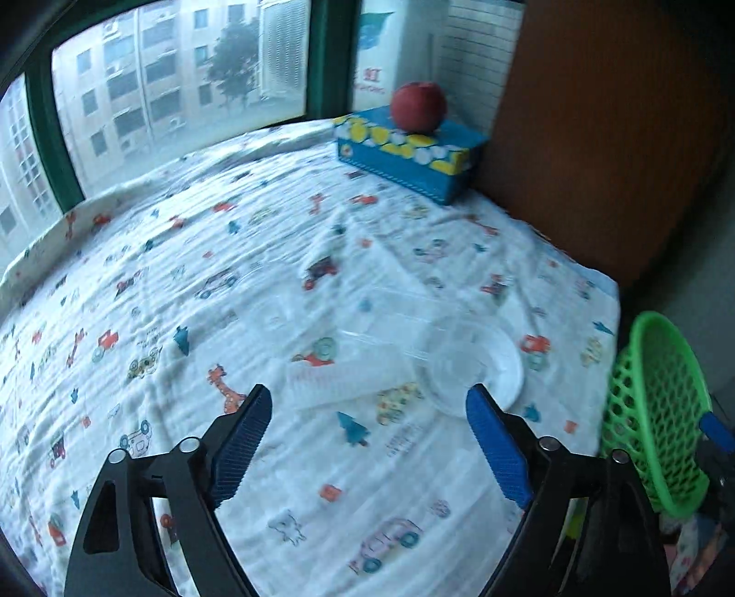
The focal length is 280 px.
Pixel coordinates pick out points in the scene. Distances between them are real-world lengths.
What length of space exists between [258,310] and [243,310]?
0.016 m

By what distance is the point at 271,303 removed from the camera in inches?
10.18

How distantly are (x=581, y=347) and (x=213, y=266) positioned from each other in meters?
0.418

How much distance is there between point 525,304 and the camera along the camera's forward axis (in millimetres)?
275

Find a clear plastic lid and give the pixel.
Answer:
[473, 363]

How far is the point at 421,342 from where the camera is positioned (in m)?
0.244

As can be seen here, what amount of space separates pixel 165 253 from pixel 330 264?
22.4 centimetres

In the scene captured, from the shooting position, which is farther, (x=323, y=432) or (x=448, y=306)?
(x=448, y=306)

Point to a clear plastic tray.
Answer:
[349,372]

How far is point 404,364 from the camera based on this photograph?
9.11 inches

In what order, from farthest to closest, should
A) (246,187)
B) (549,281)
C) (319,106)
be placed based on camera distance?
(319,106) > (246,187) > (549,281)

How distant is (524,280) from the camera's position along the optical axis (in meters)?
0.299

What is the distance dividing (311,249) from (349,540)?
281 mm

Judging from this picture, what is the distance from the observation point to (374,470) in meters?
0.179

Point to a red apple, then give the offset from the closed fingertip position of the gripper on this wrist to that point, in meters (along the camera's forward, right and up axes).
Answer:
(418, 107), offset (0.179, 0.071, 0.317)

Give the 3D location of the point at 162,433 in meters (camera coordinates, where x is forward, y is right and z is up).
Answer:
(0.172, -0.168, -0.100)

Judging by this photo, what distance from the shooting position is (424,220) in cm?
35.4

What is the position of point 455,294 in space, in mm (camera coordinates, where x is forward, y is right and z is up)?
(281, 91, 18)

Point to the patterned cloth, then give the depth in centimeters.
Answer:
(184, 276), 27.2 centimeters

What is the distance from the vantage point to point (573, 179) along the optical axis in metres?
0.275

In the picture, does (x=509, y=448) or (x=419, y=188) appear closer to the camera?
(x=509, y=448)

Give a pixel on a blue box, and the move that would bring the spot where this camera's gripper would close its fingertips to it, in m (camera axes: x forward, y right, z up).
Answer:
(409, 159), offset (0.226, 0.061, 0.252)
